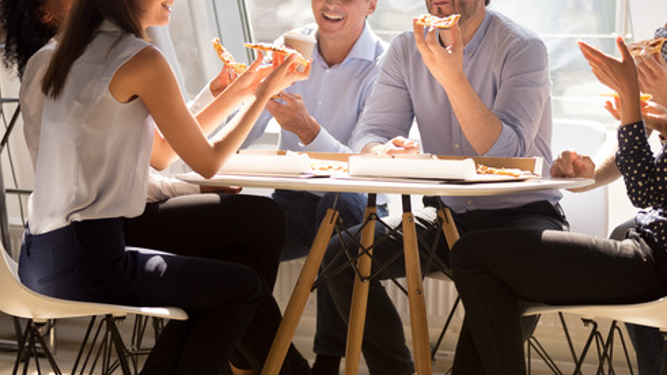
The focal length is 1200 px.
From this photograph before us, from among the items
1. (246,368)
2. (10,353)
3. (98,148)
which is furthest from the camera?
(10,353)

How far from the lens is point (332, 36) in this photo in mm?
3746

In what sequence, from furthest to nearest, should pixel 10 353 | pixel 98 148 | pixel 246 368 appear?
pixel 10 353 → pixel 246 368 → pixel 98 148

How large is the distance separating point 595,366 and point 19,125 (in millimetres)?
2541

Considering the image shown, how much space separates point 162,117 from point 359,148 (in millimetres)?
923

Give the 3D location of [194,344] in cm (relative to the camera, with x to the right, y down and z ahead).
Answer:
(-30, 35, 267)

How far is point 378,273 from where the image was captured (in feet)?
10.00

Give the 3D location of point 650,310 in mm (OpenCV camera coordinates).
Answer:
(674, 262, 2551)

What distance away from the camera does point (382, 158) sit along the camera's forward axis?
2.74 m

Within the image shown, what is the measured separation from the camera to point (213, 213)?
120 inches

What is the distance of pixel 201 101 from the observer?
10.7 feet

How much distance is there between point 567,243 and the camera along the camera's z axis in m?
2.66

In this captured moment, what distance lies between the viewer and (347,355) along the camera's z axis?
3.20 m

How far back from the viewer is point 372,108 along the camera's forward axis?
3.54m

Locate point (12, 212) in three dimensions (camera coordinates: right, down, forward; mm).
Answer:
(-1350, 106, 5113)

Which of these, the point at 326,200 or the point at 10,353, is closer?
the point at 326,200

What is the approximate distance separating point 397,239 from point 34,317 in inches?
43.5

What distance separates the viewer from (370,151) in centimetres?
326

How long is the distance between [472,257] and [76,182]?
894 mm

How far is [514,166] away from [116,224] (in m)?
0.95

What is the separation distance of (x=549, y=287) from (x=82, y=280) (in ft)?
3.36

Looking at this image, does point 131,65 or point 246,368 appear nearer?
point 131,65

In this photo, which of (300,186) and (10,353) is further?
(10,353)
